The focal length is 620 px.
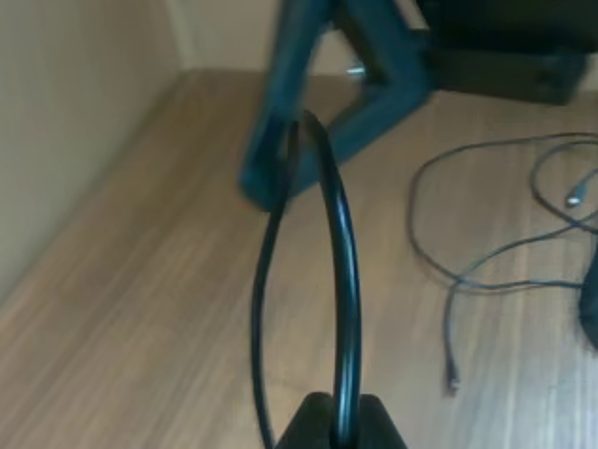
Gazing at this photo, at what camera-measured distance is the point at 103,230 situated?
0.715m

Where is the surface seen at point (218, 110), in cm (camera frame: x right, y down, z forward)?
(-10.9, -15.7, 85.5)

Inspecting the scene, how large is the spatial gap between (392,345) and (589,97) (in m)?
0.444

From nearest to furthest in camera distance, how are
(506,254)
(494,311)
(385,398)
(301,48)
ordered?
1. (301,48)
2. (385,398)
3. (494,311)
4. (506,254)

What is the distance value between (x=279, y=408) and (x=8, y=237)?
1.171 feet

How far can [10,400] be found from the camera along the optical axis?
573 mm

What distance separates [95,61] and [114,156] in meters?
0.121

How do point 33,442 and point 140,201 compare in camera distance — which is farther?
point 140,201

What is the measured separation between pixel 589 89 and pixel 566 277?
32.3cm

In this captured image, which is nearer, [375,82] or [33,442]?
[375,82]

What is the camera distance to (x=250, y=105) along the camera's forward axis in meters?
0.853

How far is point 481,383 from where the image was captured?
0.504 m

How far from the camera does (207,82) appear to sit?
915 millimetres

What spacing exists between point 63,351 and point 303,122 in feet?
1.665

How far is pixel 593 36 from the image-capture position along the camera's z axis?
15.0 cm

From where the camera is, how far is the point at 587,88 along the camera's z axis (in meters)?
0.764

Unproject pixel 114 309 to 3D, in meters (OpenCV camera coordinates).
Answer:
(-0.182, 0.084, 0.629)

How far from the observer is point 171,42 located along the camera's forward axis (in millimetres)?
908

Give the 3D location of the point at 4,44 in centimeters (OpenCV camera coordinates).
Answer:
(-29.7, -18.3, 64.0)

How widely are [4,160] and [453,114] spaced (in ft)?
1.700

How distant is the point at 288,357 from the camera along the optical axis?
55.4 cm

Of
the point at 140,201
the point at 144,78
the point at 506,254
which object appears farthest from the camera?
the point at 144,78

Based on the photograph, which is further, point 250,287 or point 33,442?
point 250,287
